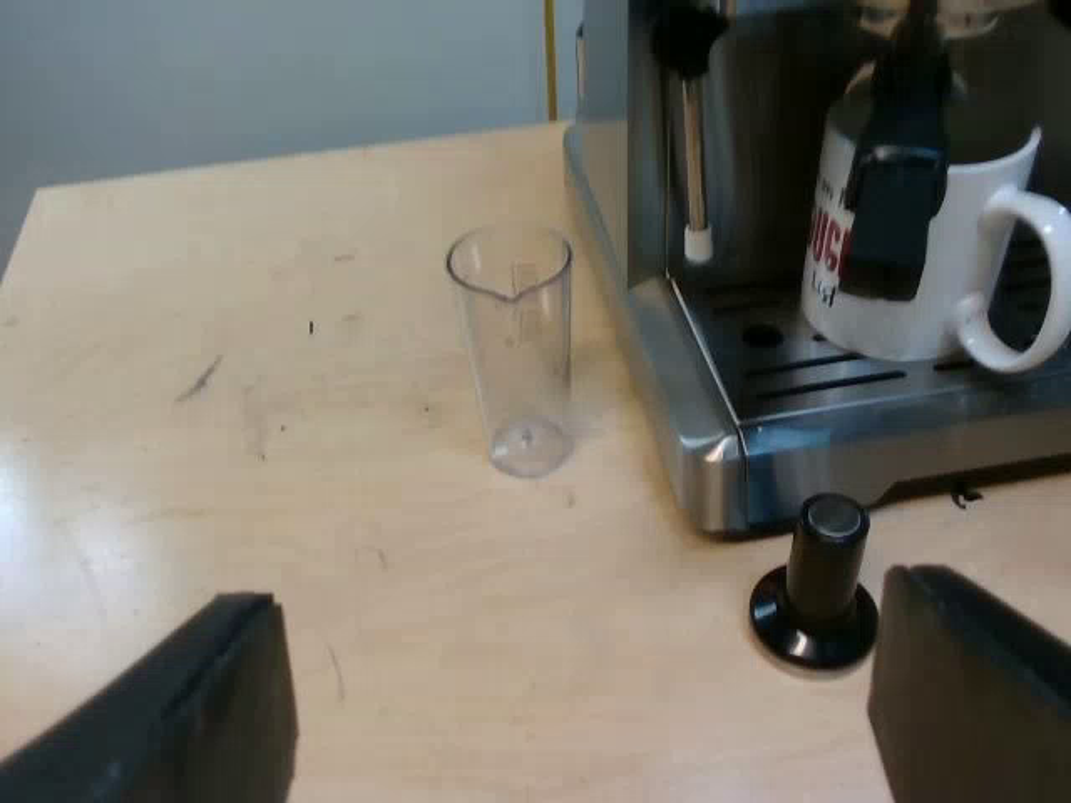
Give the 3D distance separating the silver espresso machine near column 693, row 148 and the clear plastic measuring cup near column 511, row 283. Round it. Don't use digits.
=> Four inches.
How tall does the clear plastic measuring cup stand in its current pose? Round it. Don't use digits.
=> Four inches.
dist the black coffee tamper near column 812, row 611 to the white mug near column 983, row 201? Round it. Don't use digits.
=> Seven inches.
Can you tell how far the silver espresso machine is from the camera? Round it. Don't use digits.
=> Seventeen inches.
